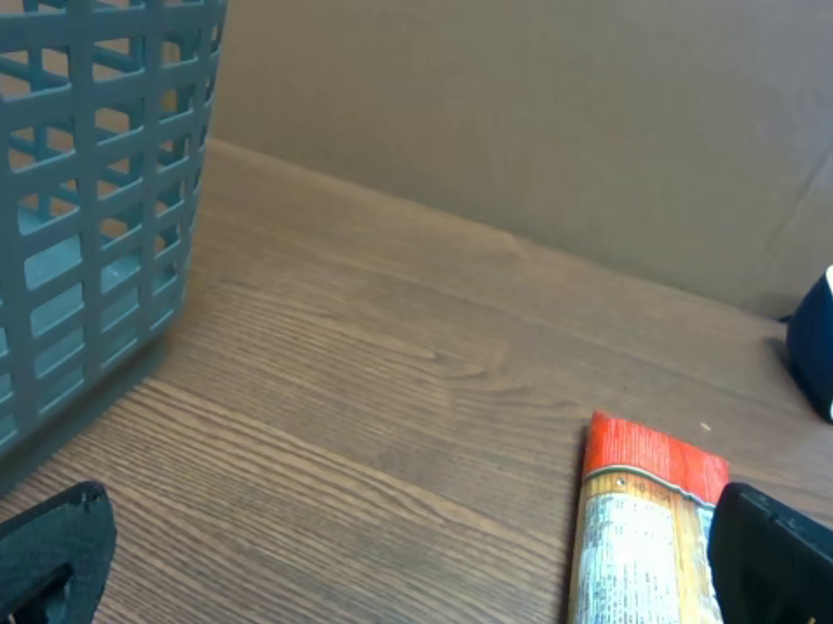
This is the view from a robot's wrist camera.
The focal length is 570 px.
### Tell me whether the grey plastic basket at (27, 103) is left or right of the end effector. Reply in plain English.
To line up with the grey plastic basket, the gripper must shift left.

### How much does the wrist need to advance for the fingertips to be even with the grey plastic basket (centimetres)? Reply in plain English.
The remaining forward travel before the fingers are even with the grey plastic basket is 11.0 cm.

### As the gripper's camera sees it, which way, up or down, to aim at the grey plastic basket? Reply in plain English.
In the camera picture, the vertical way to aim at the grey plastic basket is up.

